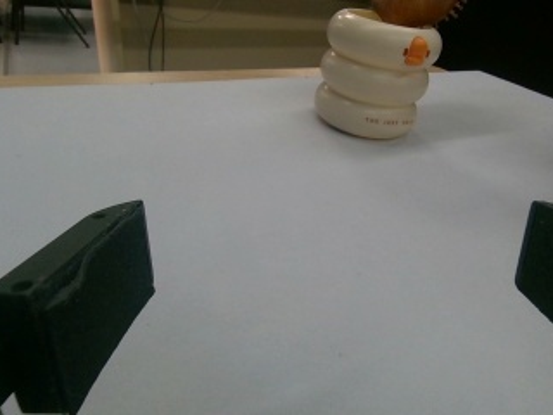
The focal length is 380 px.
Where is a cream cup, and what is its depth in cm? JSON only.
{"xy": [381, 87], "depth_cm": 32.3}
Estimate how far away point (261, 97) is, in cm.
40.9
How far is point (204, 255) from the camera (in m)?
0.201
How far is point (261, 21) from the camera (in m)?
1.579
